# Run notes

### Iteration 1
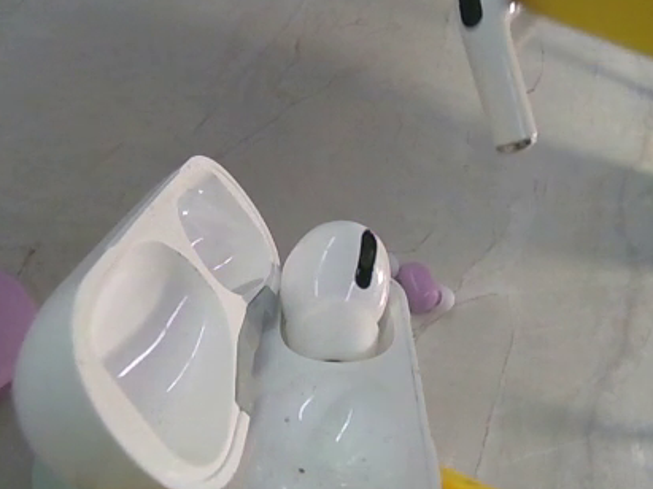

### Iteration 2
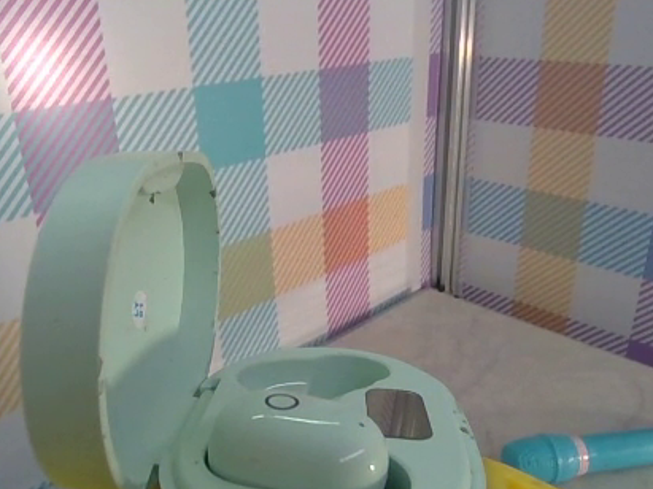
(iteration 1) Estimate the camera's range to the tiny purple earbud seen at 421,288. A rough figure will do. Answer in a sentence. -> It's 26 cm away.
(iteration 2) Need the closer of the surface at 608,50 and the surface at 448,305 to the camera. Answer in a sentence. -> The surface at 608,50 is nearer the lens.
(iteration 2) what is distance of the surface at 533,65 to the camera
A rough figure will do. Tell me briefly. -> Depth: 84 cm.
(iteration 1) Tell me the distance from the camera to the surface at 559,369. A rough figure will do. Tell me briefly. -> Roughly 28 cm.
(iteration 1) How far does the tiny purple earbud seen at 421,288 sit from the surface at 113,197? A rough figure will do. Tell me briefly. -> ~13 cm
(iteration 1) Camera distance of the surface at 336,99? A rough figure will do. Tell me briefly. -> Around 32 cm.
